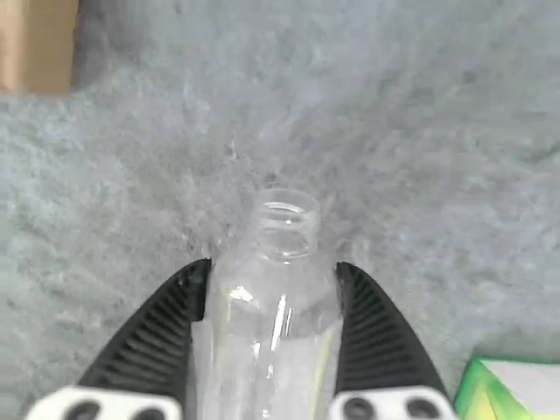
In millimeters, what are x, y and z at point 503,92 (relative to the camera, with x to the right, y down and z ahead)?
(119, -65, 218)

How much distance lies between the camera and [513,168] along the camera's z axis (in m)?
0.23

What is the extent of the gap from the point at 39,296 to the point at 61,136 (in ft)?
0.29

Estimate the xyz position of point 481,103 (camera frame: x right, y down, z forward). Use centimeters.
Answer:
(10.7, -5.9, 21.8)

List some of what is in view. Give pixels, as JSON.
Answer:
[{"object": "uncapped bottle", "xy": [280, 314]}]

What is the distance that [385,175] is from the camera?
0.22 m

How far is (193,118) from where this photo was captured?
20.1 cm

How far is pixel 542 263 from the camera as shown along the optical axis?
0.831 ft

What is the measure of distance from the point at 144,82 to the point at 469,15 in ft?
0.55

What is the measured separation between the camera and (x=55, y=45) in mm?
179

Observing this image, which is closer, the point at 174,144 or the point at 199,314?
the point at 199,314

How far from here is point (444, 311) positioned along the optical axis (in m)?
0.25

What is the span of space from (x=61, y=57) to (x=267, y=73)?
0.10m

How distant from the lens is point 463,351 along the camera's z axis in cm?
26.4

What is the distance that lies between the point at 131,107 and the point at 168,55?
3.1 cm

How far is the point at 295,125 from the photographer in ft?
0.68
